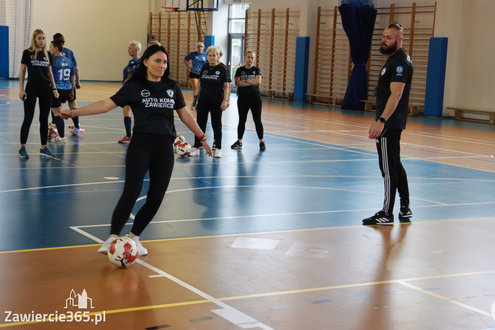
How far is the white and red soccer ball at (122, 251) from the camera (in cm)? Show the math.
Edges: (107, 252), (138, 252)
Actual size: about 21.6 cm
Size in pixels = 138 - 107 = 31 px
Focal length: about 600 px
Distance from the camera = focal length * actual size / size in pixels = 600 * 21.6 / 31 = 418.1 cm
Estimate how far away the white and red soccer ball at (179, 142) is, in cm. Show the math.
Edges: (173, 145), (184, 137)
Actual size: about 22.2 cm
Size in pixels = sqrt((184 - 173)^2 + (145 - 137)^2) = 14 px
Distance from the camera = focal length * actual size / size in pixels = 600 * 22.2 / 14 = 951.4 cm
